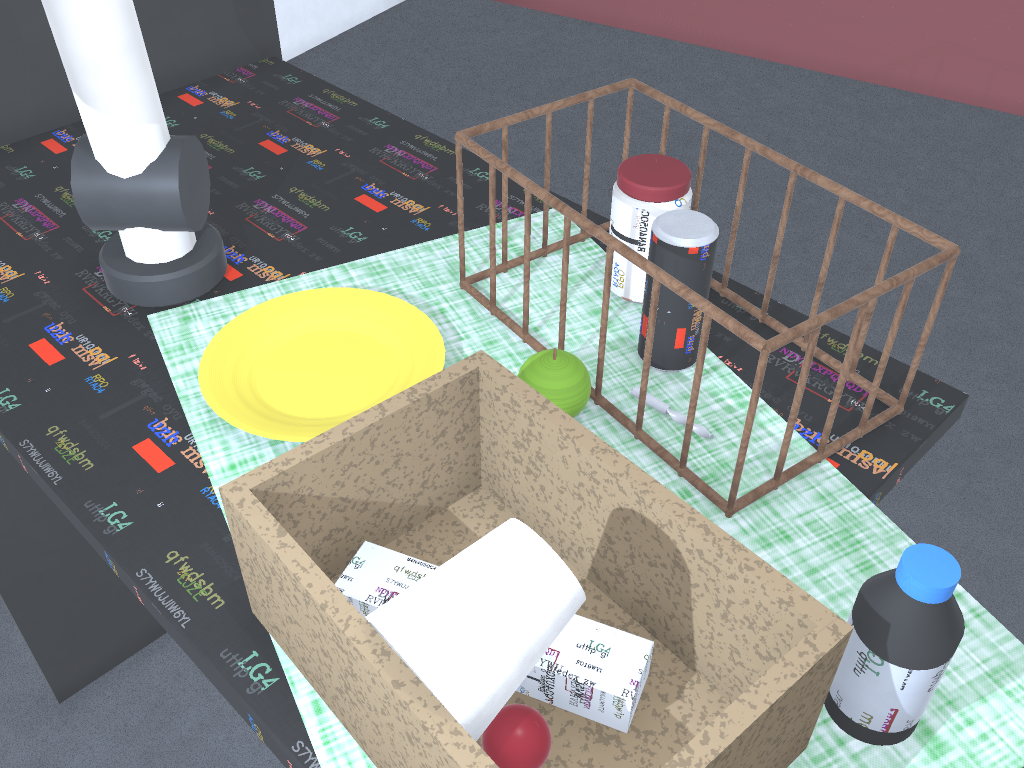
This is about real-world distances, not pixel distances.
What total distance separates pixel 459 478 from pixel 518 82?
3.09 m

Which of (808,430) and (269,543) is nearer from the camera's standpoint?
(269,543)

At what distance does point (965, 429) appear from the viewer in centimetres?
217.6

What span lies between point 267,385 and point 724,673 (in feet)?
1.45

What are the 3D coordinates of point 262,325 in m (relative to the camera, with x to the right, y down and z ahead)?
(-0.222, -0.052, 0.868)

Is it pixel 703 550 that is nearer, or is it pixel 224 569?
pixel 703 550

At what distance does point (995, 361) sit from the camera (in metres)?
2.36

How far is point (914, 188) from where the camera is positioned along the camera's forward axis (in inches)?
117.92

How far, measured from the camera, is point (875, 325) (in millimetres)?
2465

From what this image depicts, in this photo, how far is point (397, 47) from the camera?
381.0 cm

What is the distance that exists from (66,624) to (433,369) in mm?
1077

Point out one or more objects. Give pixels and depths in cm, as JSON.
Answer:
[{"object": "cup", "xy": [482, 621], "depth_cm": 46.9}, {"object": "bottle", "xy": [897, 647], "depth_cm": 52.4}]

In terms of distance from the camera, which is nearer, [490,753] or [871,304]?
[490,753]

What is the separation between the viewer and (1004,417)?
2.21 m

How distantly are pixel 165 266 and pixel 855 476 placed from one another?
628 millimetres

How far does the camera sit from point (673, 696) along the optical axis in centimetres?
60.2

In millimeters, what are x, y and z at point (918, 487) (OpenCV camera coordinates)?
(849, 216, 2040)

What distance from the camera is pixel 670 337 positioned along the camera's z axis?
0.81m
